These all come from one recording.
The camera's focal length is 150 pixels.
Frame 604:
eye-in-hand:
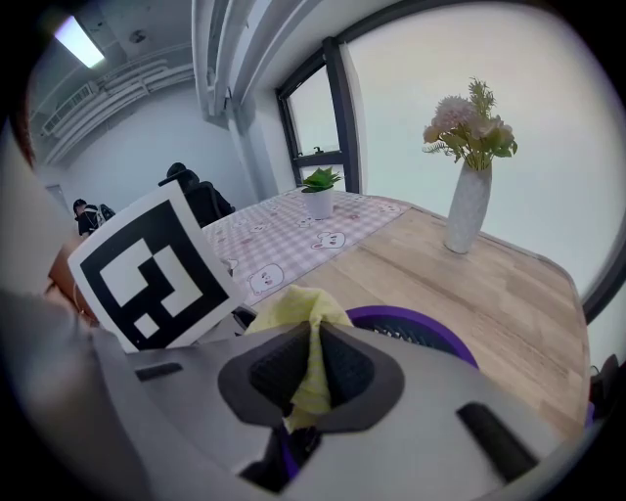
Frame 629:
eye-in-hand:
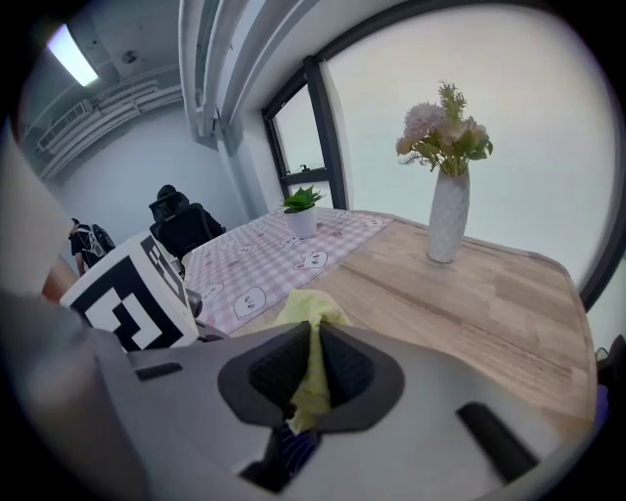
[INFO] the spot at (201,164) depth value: 167.7 cm
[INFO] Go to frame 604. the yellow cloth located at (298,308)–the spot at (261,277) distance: 21.9 cm
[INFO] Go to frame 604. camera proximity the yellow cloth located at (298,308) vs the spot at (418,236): The yellow cloth located at (298,308)
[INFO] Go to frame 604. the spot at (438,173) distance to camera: 60.8 cm
